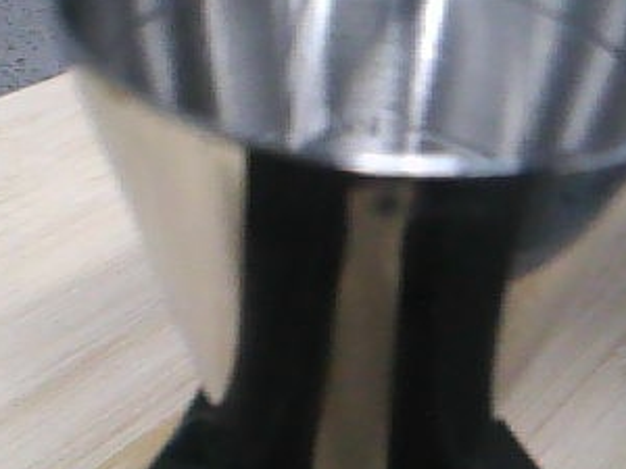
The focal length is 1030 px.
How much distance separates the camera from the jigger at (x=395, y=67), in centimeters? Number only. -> 11.8
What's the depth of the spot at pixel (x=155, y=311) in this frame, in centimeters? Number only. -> 24.2
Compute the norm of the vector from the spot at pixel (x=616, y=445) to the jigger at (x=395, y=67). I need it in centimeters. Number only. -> 13.7
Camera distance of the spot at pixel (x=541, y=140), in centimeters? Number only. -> 11.6
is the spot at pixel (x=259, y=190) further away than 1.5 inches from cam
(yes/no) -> yes
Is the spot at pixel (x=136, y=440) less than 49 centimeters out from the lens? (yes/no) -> yes
